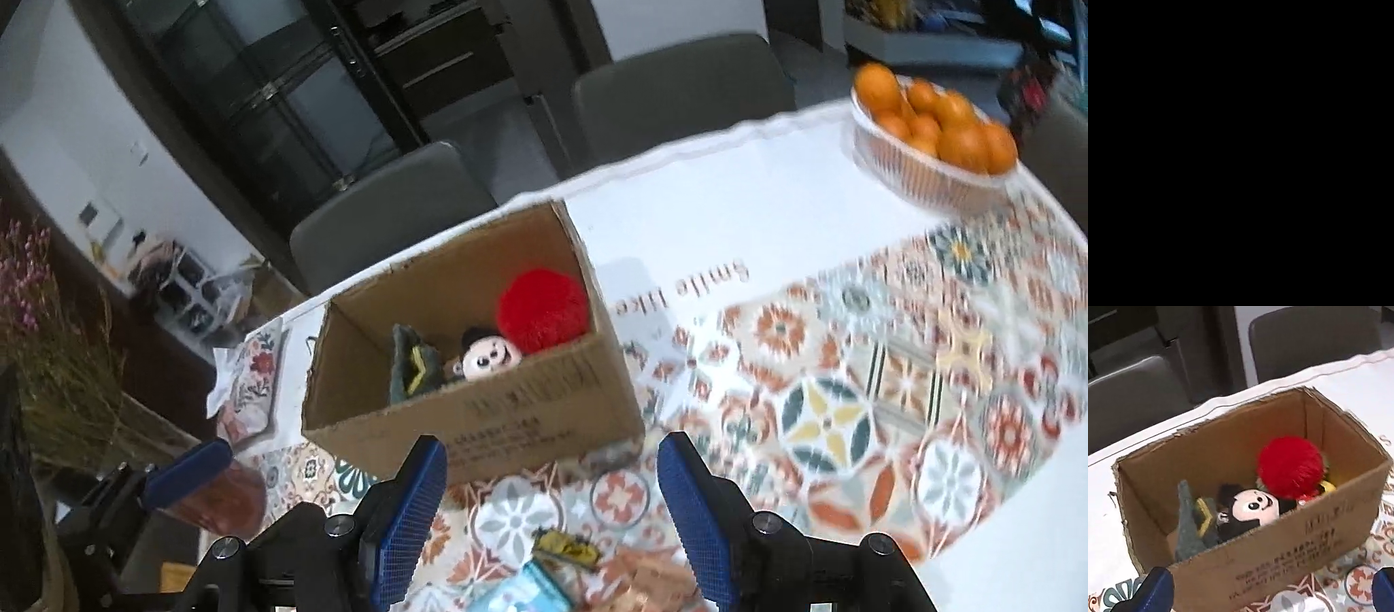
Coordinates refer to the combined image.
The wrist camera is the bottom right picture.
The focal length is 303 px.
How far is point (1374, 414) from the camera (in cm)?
51.5
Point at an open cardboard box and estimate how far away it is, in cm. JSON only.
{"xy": [1277, 546], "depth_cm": 24.7}
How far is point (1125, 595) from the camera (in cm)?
34.5
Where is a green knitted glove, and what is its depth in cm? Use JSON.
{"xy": [1188, 532], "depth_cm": 29.8}
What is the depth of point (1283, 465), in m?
0.341
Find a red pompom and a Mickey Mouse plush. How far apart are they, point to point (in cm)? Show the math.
Red pompom: pixel (1288, 466), depth ≈ 34.0 cm
Mickey Mouse plush: pixel (1251, 509), depth ≈ 33.5 cm
Difference across the image ≈ 6.3 cm
Depth difference = 34.0 − 33.5 = 0.5 cm
Total distance = √(difference across the image² + depth difference²) = √(6.3² + 0.5²) = 6.3 cm
